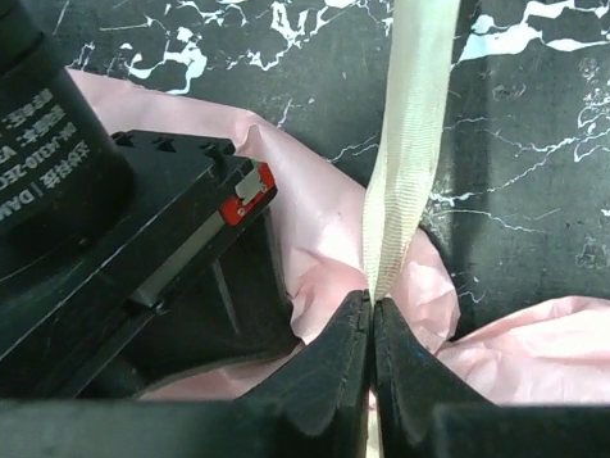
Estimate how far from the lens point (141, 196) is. 0.141m
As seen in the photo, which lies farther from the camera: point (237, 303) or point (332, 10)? point (332, 10)
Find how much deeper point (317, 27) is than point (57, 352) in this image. 0.119m
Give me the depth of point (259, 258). 0.188m
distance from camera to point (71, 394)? 0.127m
